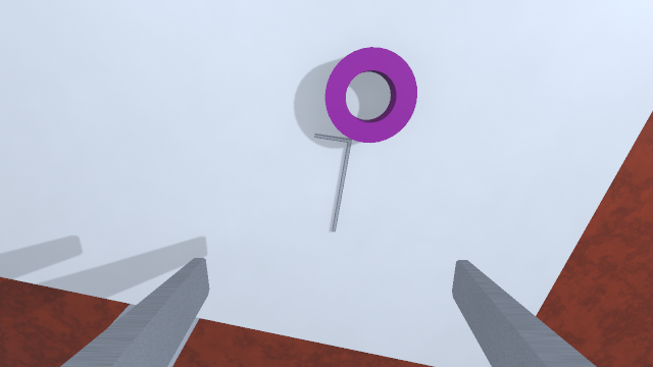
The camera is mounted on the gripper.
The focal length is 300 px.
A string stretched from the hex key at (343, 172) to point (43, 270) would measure 26.5 centimetres.
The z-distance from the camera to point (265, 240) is 24.3 centimetres.
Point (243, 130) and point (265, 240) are 8.8 centimetres apart.
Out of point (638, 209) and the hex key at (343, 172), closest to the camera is the hex key at (343, 172).
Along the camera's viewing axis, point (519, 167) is 22.3 centimetres out.
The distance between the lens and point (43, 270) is 25.4 centimetres.
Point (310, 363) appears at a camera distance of 110.4 centimetres.
